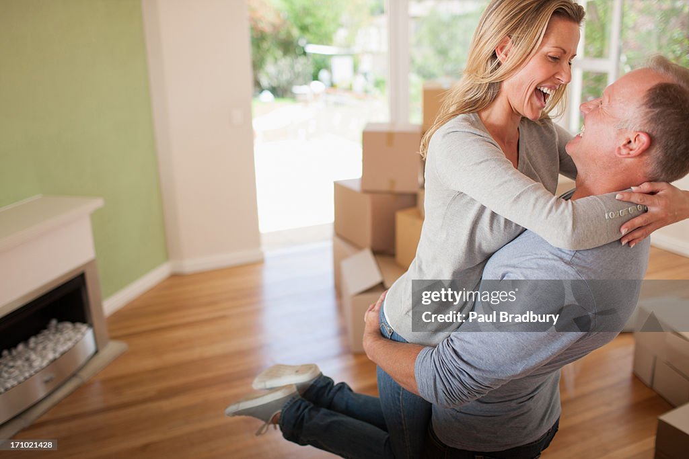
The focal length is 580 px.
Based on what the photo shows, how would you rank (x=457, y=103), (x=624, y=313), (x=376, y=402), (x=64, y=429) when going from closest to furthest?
(x=624, y=313)
(x=457, y=103)
(x=376, y=402)
(x=64, y=429)

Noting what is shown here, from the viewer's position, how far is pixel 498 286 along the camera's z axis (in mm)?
1034

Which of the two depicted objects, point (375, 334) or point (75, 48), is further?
point (75, 48)

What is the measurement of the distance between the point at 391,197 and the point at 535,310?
2.17 meters

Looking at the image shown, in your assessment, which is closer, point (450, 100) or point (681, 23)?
point (450, 100)

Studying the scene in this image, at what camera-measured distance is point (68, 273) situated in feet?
8.29

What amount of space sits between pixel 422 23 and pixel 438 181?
151 inches

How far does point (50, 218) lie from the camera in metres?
2.36

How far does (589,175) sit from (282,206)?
378 centimetres

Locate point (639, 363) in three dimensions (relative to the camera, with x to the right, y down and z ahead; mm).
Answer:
(1251, 571, 2479)

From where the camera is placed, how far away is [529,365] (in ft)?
3.37

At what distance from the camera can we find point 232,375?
2613 millimetres

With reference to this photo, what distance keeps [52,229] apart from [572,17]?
6.93 feet

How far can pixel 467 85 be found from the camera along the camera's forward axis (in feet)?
4.13

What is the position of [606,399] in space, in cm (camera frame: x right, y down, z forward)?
(106, 69, 237)

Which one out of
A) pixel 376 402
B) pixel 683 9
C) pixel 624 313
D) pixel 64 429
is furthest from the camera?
pixel 683 9

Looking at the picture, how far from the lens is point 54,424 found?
2.28 metres

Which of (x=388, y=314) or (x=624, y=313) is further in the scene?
(x=388, y=314)

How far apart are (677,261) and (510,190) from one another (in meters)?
1.84

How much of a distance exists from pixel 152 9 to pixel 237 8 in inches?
20.0

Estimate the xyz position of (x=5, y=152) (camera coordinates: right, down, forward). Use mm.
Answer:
(-1465, -332, 2527)

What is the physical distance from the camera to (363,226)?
3.19 metres

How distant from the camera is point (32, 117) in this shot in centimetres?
267
